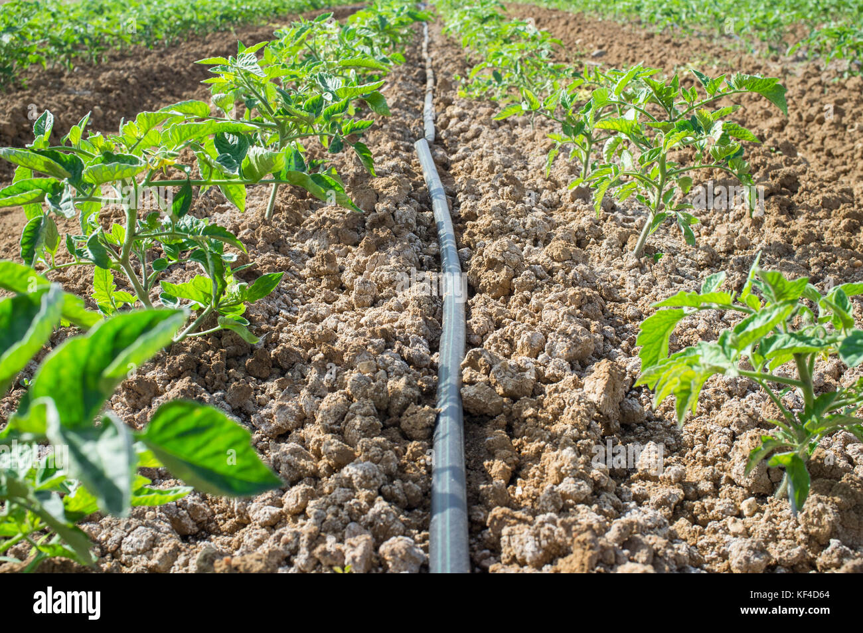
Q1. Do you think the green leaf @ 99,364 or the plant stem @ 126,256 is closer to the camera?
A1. The green leaf.

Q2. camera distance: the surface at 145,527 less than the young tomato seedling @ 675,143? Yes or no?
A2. Yes.

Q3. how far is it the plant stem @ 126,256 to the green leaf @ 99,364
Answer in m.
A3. 0.229 metres.

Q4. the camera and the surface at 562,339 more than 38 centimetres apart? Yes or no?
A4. Yes.

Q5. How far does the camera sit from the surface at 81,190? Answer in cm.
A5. 45.3 centimetres.

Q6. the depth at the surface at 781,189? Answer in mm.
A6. 832 millimetres.

